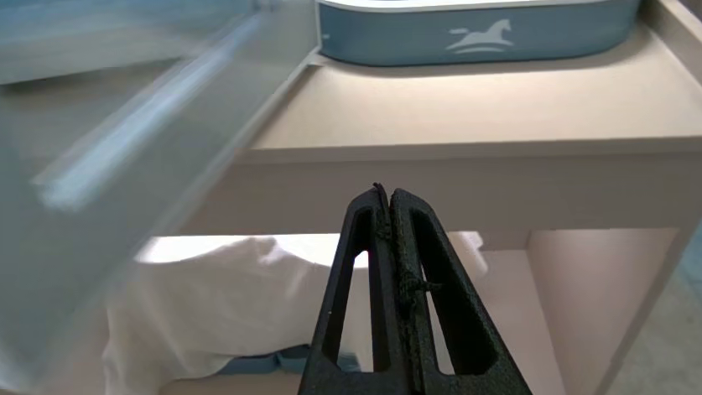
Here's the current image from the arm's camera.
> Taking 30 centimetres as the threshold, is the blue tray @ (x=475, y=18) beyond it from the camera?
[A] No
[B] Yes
[B]
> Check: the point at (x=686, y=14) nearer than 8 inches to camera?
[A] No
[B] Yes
[A]
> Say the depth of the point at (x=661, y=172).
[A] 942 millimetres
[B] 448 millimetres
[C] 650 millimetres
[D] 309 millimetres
[B]
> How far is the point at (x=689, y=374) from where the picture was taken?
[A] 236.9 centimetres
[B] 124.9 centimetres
[B]
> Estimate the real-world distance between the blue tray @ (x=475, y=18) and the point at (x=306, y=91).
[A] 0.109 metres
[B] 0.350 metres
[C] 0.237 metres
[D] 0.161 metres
[D]
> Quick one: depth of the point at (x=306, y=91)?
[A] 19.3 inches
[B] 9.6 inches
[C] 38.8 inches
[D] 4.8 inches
[A]
